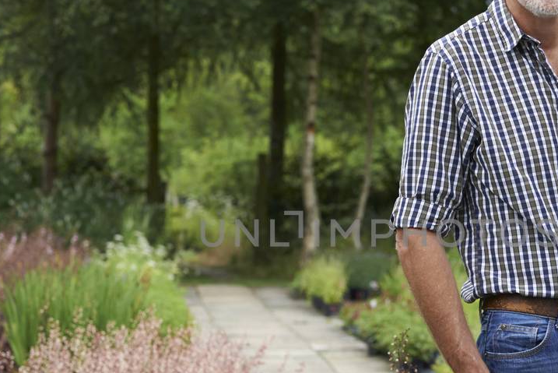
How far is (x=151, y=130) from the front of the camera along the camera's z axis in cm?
1859

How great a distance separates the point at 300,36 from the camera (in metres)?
19.0

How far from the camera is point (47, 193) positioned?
56.6 ft

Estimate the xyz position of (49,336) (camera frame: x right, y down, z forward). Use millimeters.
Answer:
(-1179, 775, 6515)

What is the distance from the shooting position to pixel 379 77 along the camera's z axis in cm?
1908

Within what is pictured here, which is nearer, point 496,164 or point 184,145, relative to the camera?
point 496,164

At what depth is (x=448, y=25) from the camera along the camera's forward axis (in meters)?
17.5

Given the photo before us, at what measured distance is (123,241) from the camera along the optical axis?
45.1 feet

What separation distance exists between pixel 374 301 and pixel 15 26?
8.91 meters

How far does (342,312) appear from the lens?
11.9m

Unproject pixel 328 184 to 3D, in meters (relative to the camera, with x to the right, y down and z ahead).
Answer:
(0.78, -0.02, 19.70)

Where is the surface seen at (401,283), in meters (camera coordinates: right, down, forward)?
(1.11, 0.88, 11.19)

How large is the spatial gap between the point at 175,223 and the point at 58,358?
1727 centimetres

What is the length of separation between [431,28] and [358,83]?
7.41 ft

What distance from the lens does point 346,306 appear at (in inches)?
467

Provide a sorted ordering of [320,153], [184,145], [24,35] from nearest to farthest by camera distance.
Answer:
[24,35] < [320,153] < [184,145]

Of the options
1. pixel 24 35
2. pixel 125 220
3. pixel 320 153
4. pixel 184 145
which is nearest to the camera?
pixel 125 220

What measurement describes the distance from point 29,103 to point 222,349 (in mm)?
16980

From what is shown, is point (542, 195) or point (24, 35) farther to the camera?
point (24, 35)

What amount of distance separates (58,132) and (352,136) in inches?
198

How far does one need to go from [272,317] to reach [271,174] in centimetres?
641

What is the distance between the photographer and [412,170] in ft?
7.61

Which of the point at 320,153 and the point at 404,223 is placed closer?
the point at 404,223
